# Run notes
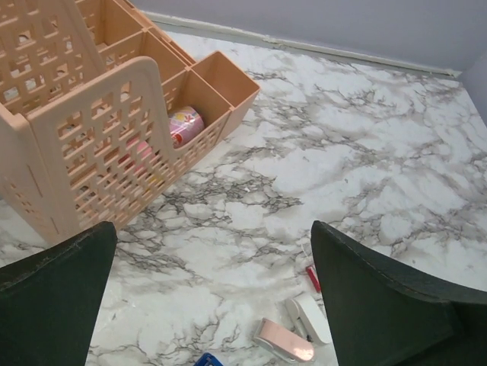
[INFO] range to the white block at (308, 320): 40 centimetres
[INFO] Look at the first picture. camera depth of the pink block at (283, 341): 37 centimetres
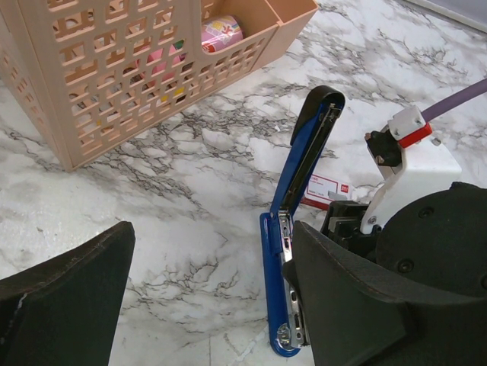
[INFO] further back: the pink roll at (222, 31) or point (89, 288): the pink roll at (222, 31)
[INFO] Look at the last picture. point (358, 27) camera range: 54 centimetres
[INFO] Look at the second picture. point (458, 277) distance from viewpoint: 12 centimetres
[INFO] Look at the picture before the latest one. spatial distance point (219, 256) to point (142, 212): 11 centimetres
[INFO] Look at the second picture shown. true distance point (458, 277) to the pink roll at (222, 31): 34 centimetres
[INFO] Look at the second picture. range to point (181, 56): 28 centimetres
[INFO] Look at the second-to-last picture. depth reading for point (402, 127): 68 centimetres
